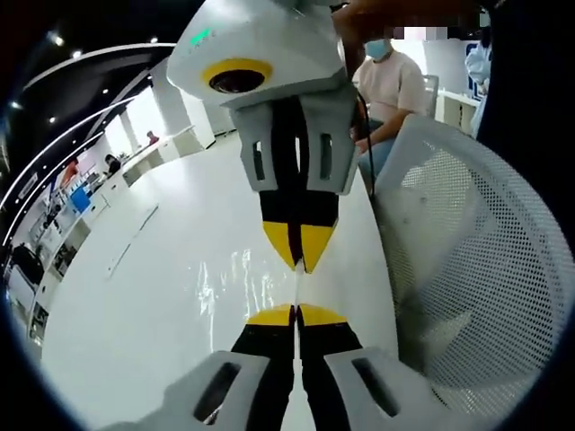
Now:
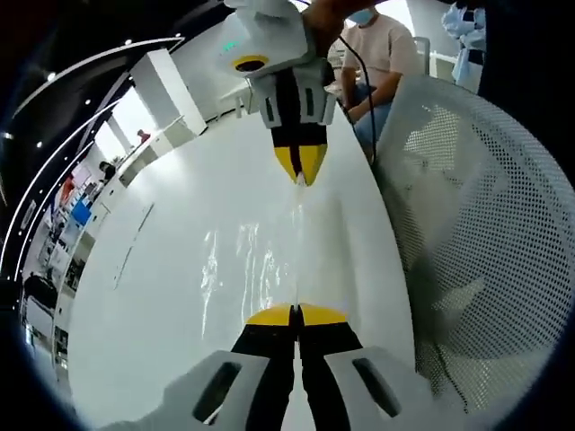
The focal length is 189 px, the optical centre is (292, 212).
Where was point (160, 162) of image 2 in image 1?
[166, 168]
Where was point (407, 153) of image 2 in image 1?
[406, 187]
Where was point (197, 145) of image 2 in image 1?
[204, 157]
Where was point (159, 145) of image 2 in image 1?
[166, 151]
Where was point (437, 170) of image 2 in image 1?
[433, 207]
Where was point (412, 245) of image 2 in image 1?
[403, 277]
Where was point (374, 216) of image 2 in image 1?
[369, 247]
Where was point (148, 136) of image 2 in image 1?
[157, 139]
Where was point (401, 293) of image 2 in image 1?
[388, 320]
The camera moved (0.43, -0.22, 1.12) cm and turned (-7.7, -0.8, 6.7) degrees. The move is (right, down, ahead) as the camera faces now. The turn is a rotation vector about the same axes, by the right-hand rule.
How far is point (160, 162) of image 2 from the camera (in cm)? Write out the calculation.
In image 1: (166, 168)
Lens distortion: too large to triangulate
Depth: about 77.1 cm
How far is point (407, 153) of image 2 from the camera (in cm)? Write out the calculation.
In image 1: (406, 187)
Lens distortion: too large to triangulate
Depth: about 20.9 cm
